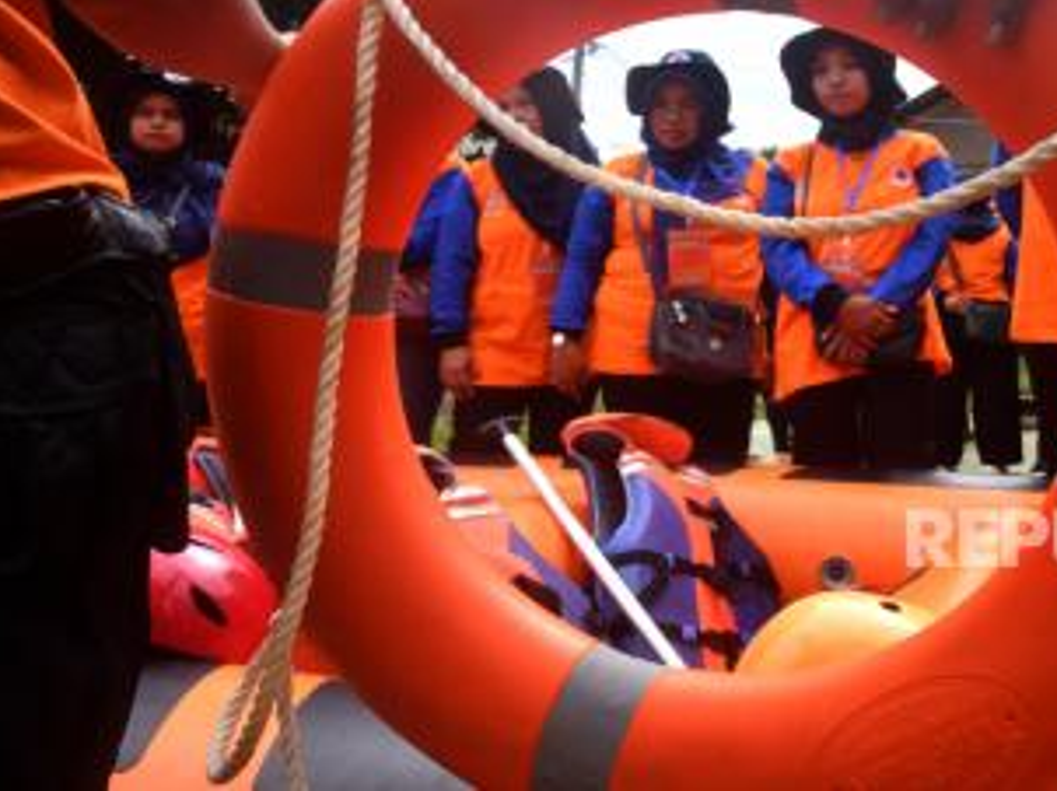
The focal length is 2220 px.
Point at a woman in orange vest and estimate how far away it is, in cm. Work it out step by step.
Pixel: (855, 278)
Edges: (841, 33), (862, 467)
Size in the image = sqrt((862 - 841)^2 + (467 - 33)^2) = 435 px
Actual size ≈ 79.4 cm
Depth = focal length * actual size / size in the image = 2220 * 79.4 / 435 = 405.2 cm
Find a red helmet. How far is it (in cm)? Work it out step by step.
Pixel: (208, 596)
Edges: (197, 509), (218, 659)
Size in the image = sqrt((218 - 197)^2 + (659 - 509)^2) = 151 px
Actual size ≈ 22.1 cm
Depth = focal length * actual size / size in the image = 2220 * 22.1 / 151 = 324.9 cm
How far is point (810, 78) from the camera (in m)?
4.115
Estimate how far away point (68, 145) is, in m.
2.120
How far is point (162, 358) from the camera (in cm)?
215.3
